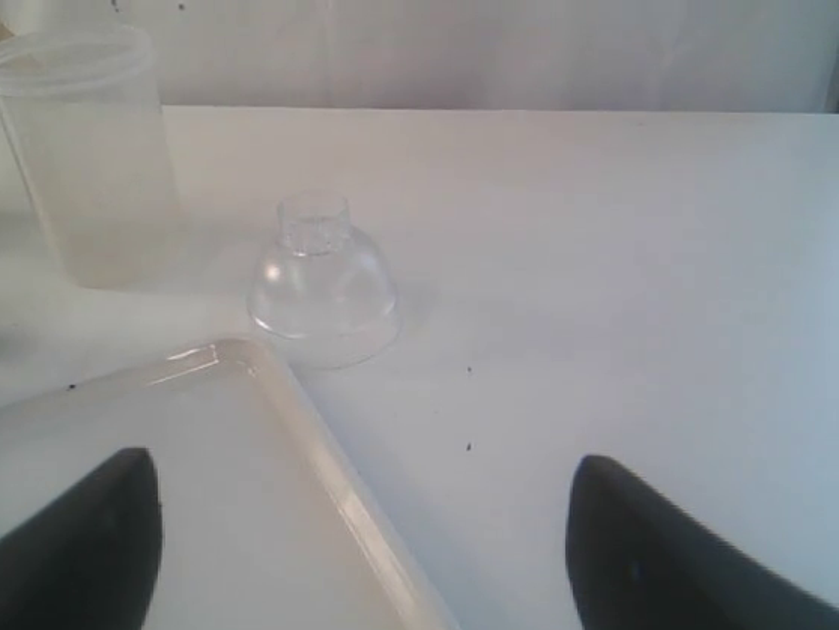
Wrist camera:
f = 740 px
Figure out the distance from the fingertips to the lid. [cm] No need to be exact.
29 cm
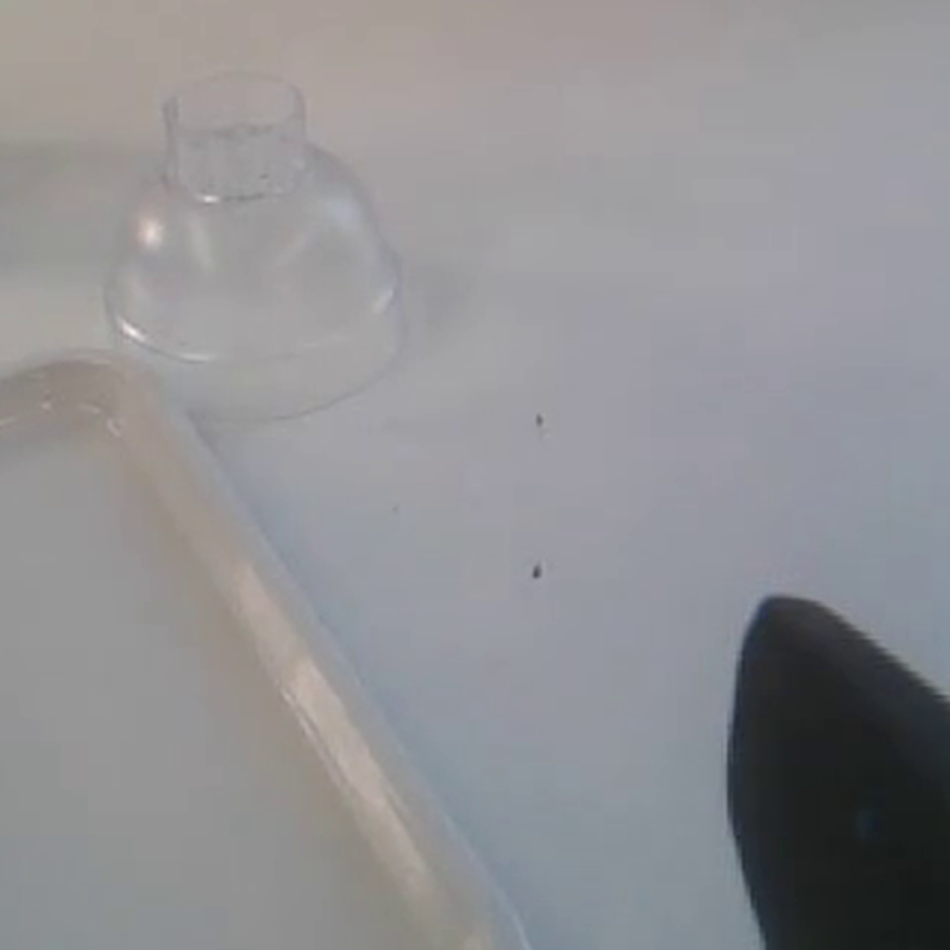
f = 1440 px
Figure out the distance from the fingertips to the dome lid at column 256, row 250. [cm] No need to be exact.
28 cm
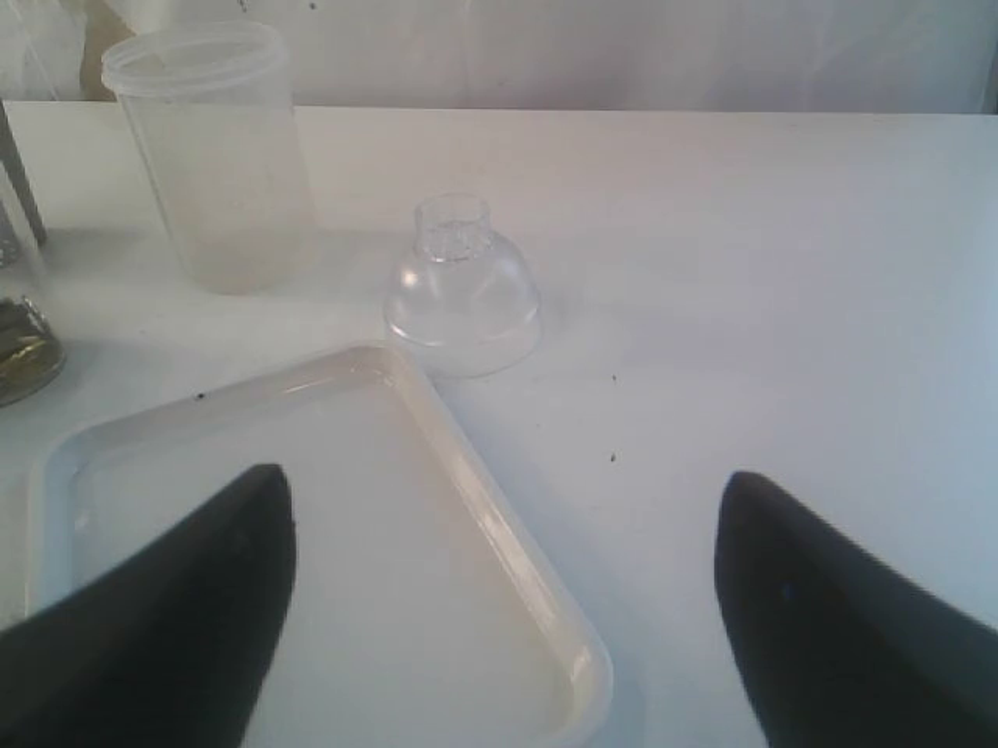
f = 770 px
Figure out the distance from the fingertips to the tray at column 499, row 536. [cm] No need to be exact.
19 cm
